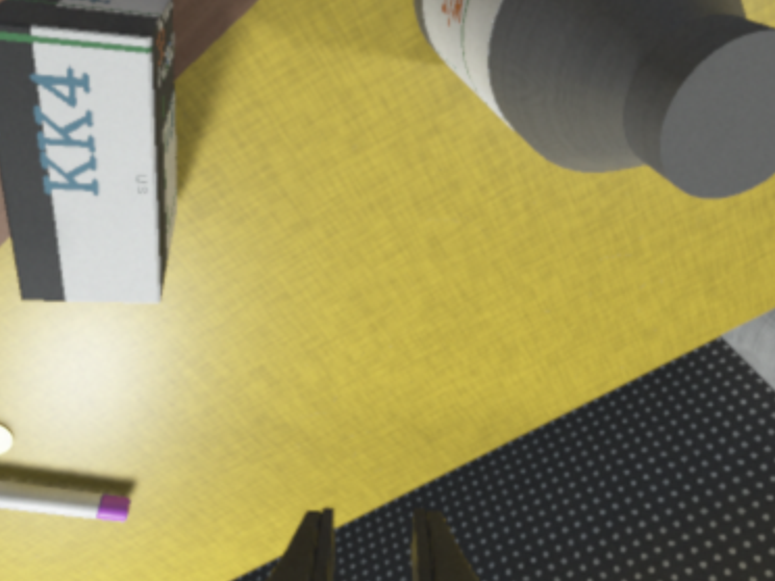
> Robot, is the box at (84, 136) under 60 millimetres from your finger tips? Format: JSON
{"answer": false}
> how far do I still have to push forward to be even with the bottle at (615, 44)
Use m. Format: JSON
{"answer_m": 0.037}
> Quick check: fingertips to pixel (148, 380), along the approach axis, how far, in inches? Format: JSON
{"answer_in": 6.6}
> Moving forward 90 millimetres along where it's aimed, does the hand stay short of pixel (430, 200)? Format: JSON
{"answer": true}
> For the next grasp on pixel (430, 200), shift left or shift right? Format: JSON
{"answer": "right"}
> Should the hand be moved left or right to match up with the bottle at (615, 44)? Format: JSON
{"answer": "right"}
